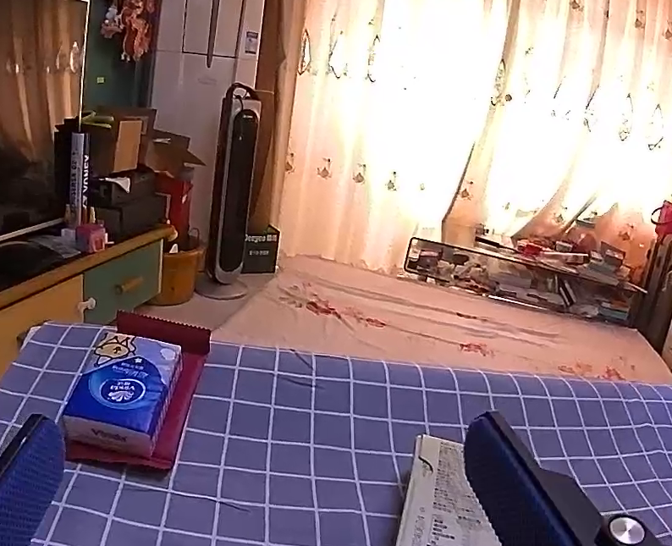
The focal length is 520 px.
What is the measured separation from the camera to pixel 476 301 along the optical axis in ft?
7.597

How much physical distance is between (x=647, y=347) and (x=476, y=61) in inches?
64.14

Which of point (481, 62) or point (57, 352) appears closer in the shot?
point (57, 352)

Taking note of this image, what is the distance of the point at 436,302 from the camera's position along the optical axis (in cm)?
222.6

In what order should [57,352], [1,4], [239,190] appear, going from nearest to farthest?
[57,352] → [1,4] → [239,190]

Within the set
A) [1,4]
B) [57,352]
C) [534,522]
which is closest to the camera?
[534,522]

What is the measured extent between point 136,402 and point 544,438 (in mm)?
277

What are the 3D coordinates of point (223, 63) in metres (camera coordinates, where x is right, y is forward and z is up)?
(-0.507, 2.277, 0.988)

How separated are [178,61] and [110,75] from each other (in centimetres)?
32.3

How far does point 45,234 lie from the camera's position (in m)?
1.609

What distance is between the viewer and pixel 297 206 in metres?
2.832

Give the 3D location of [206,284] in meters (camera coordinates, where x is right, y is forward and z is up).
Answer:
(-0.597, 2.371, -0.051)

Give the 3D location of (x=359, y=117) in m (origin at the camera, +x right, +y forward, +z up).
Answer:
(0.137, 2.673, 0.818)

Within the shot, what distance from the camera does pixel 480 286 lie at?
2.478m

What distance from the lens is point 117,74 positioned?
2.086 meters

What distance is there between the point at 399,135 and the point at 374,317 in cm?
114.4

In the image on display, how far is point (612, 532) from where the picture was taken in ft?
0.220

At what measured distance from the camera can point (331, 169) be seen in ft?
9.059

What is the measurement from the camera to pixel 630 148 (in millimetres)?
2436

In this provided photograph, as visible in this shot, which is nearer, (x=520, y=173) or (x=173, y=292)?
(x=173, y=292)

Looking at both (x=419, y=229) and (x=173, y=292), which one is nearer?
(x=173, y=292)

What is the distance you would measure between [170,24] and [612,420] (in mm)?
2359

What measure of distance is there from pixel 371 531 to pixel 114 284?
5.453 ft
